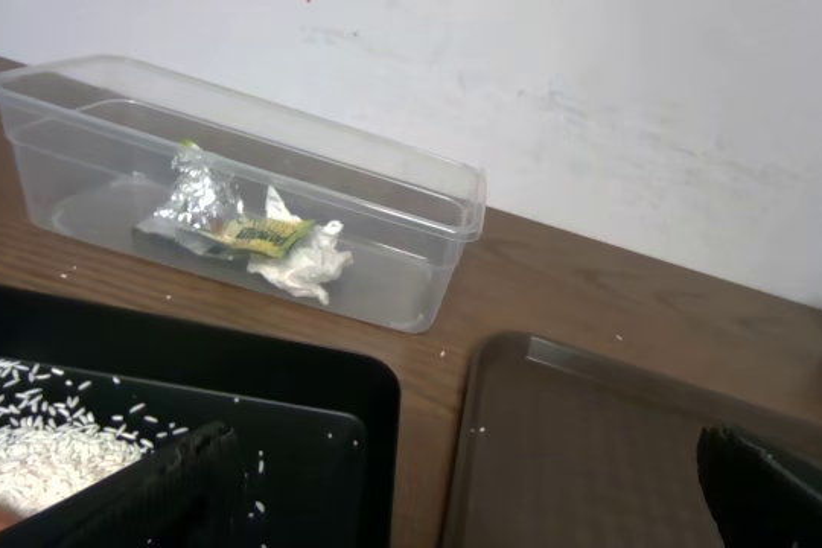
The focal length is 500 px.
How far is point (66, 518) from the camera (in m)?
0.062
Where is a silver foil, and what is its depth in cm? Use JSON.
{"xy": [203, 204], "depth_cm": 32.1}
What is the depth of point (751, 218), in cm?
61.7
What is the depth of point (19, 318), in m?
0.247
